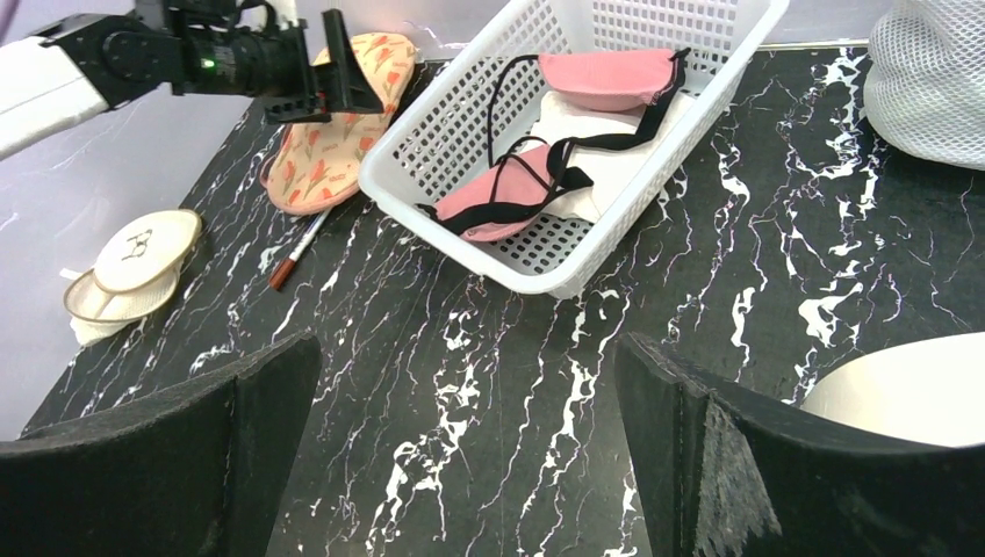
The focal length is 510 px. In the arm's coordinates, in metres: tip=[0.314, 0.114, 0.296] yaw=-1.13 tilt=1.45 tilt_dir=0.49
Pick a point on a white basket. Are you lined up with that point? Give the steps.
White basket: pixel (425, 159)
Where the gripper would land if it went straight down: (618, 494)
Offset right in the image ~ -0.141 m
Offset up in the image ~ 0.330 m
Image right, in the arm's axes = (cos(yaw), sin(yaw)) = (cos(-1.13), sin(-1.13)) = (0.427, -0.904)
Image up, in the arm's axes = (-sin(yaw), cos(yaw)) = (0.904, 0.427)
Move = offset right * image right + offset up * image up = -0.141 * (0.427, -0.904) + 0.330 * (0.904, 0.427) = (0.238, 0.268) m
Target = tip + move = (0.314, 0.114) + (0.238, 0.268) = (0.552, 0.382) m
Length of the move = sqrt(0.238**2 + 0.268**2) = 0.358 m
Lined up (within 0.02 m)? 0.358 >= 0.02, so no
